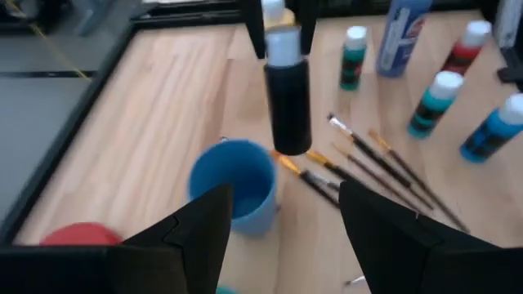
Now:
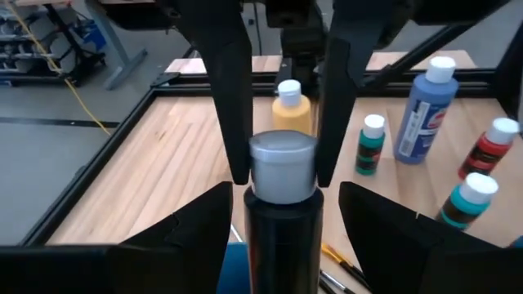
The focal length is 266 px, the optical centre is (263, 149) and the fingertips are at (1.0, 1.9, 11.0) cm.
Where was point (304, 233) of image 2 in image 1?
[299, 80]
